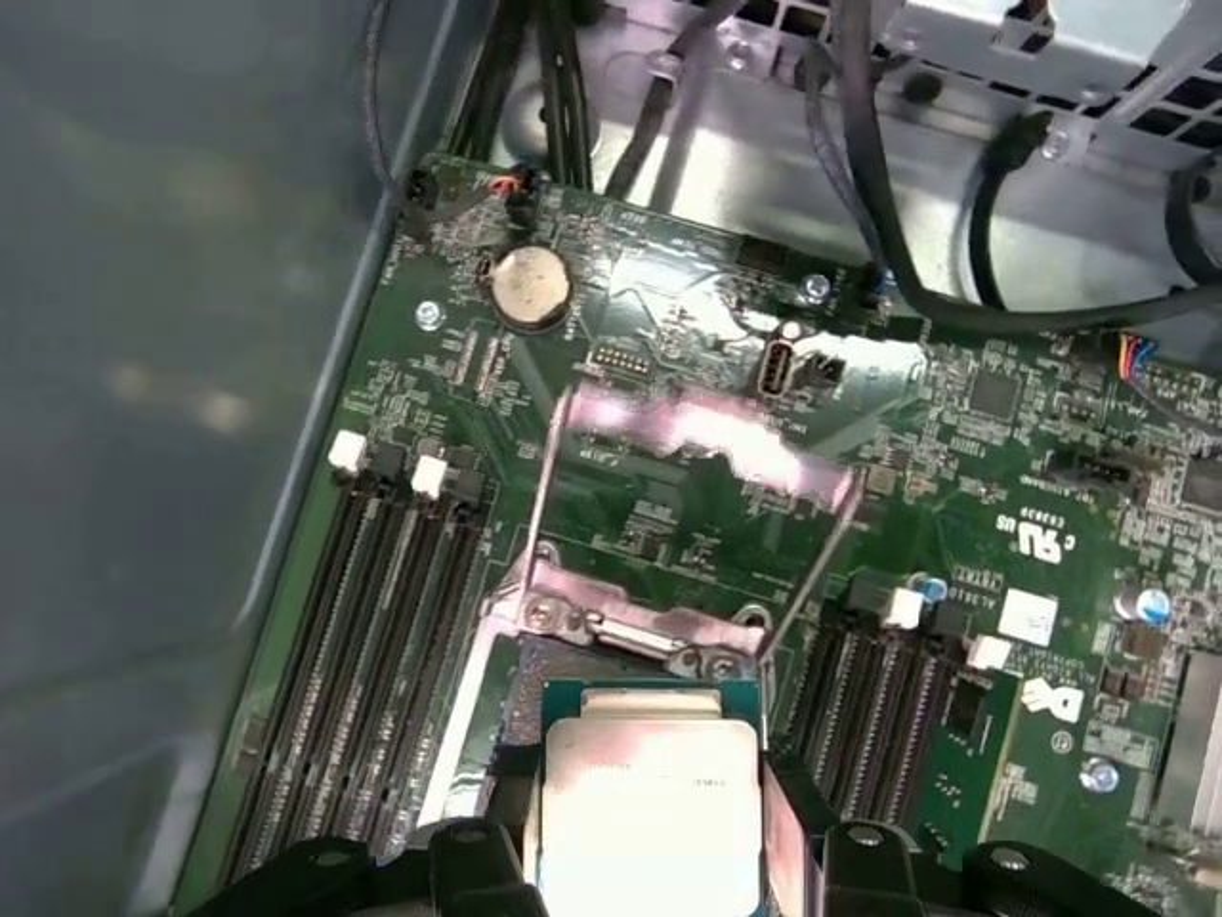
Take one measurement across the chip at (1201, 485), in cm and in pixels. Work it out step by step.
True size ~ 1.3 cm
Edges: (1201, 459), (1201, 509)
Apparent size = 509 - 459 = 50 px
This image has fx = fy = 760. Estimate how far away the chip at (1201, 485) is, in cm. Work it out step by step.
Distance = focal length * true size / apparent size = 760 * 1.3 / 50 = 19.8 cm
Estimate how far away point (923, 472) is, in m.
0.19
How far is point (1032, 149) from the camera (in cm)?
20.9
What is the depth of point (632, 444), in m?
0.20
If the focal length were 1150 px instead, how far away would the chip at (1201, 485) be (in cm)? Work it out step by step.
Distance = focal length * true size / apparent size = 1150 * 1.3 / 50 = 29.9 cm
